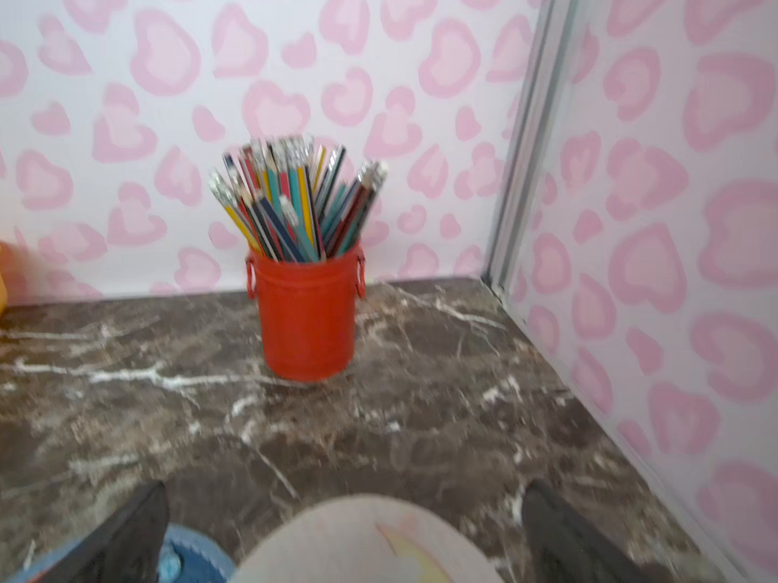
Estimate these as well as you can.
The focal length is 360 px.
Question: What's the distance from the claw tips to the pale coaster at (364, 541) in centimeters? No need to be exact. Just the number.
Answer: 17

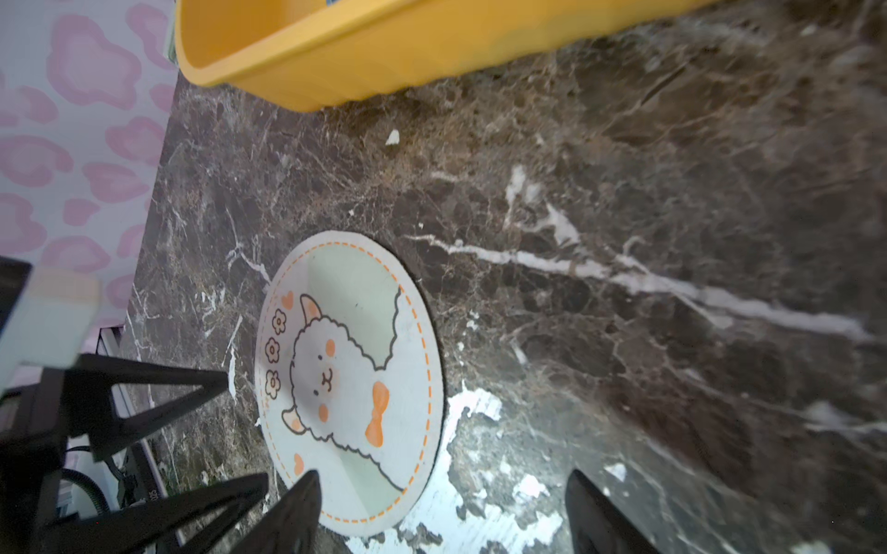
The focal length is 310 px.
Question: What's the distance from the claw tips to the yellow storage box at (383, 48) in centimeters? No need to be exact. Just the number.
Answer: 14

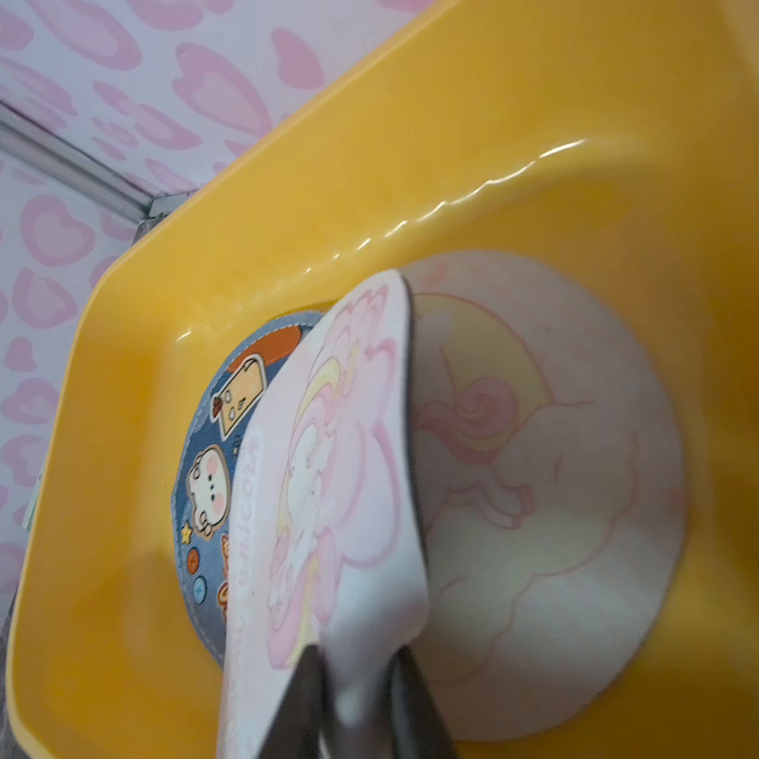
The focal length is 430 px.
Question: What's the distance from the claw tips to the pale coaster at (538, 493) in centimeters? No need to be exact. Just the number.
Answer: 8

